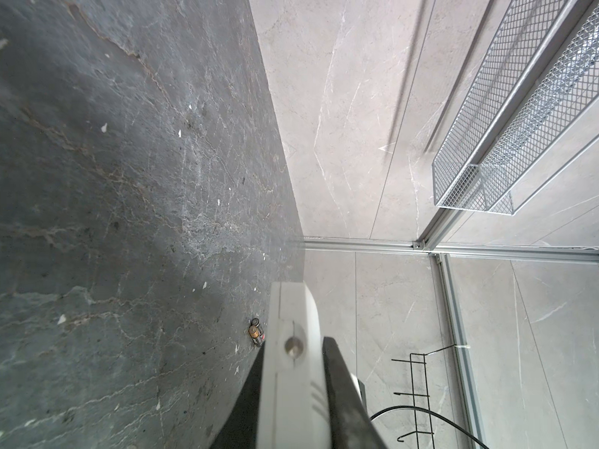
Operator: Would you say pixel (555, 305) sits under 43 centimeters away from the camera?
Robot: No
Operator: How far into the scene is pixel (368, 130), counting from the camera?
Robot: 47.5 centimeters
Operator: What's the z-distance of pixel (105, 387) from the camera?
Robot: 12.6 centimeters
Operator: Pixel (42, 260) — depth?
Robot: 9.5 centimeters
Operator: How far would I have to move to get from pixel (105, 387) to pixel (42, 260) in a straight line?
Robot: 6.8 centimeters
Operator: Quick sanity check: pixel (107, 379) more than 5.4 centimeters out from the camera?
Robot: Yes
